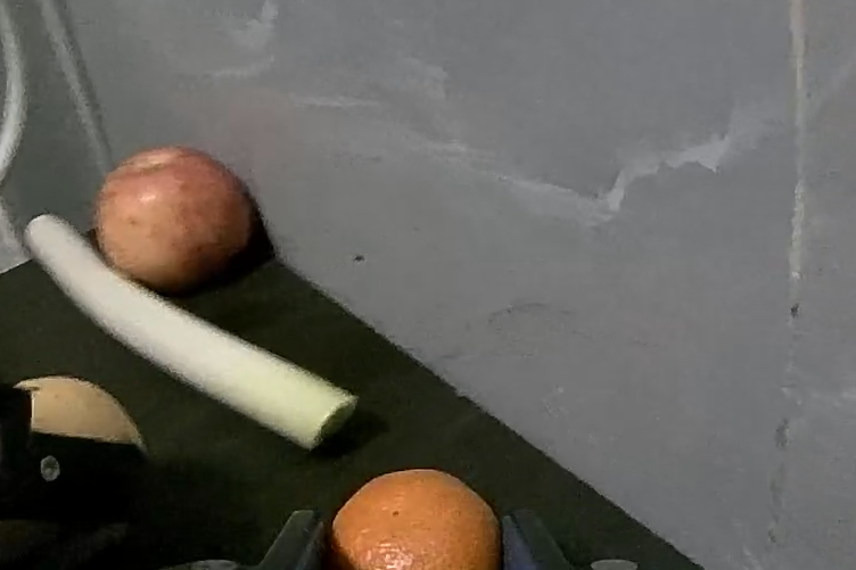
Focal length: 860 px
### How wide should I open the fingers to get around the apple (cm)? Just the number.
6.7

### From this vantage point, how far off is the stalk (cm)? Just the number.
27.8

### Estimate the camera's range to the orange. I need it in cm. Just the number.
14.1

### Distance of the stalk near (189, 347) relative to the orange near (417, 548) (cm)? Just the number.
16.0

